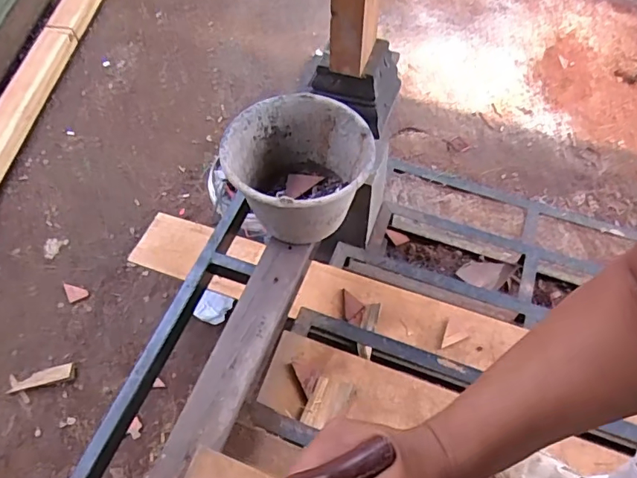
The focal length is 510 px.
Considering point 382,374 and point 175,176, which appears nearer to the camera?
point 382,374

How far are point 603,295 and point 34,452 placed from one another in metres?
1.564

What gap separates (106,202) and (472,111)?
151.4 centimetres

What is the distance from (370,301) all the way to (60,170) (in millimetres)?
1229

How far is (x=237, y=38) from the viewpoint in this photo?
2.155m

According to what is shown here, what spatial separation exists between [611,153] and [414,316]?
47.95 inches

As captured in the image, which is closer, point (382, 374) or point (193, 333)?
point (382, 374)

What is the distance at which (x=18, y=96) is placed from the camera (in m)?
1.746

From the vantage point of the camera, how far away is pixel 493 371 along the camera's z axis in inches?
14.77

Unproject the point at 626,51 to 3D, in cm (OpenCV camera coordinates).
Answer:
(136.9, -83.2, 227.2)

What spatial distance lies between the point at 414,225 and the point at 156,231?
88.3 centimetres

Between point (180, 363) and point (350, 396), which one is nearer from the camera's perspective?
point (350, 396)

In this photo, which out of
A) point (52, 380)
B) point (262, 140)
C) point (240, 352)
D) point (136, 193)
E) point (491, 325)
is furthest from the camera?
point (136, 193)

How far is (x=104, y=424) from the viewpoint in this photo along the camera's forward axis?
34.40 inches

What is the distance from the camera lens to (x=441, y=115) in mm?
2146

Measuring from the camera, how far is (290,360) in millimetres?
1174

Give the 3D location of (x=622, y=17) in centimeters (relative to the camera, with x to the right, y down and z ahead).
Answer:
(140.8, -102.4, 236.9)

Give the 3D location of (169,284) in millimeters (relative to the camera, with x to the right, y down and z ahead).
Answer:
(-495, 150, 1672)

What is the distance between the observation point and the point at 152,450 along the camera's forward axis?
1.462m

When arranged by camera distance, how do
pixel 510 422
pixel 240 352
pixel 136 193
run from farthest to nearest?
pixel 136 193, pixel 240 352, pixel 510 422

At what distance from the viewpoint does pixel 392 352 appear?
4.024ft

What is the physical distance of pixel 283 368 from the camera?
45.89 inches

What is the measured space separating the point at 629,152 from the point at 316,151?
152.6 cm
